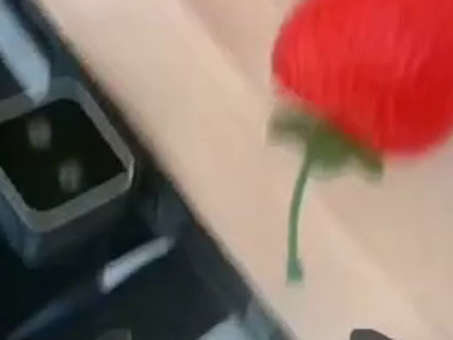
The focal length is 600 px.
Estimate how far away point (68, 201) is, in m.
0.19
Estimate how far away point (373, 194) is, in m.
0.15
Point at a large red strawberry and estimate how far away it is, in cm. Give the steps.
Pixel: (389, 33)
Endpoints: (293, 9), (426, 150)
Apparent span = sqrt((426 - 293)**2 + (150 - 9)**2) = 194 px
Real span ~ 3.7 cm
Depth = focal length * real span / apparent span = 600 * 3.7 / 194 = 11.4 cm
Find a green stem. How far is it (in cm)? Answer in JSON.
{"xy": [309, 154], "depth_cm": 12.1}
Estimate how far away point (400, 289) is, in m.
0.16
